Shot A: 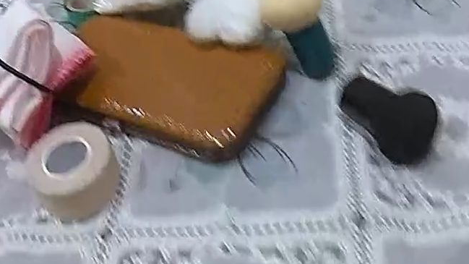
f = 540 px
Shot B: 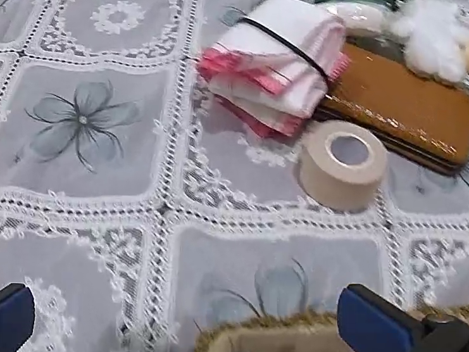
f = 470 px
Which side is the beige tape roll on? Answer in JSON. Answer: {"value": "right"}
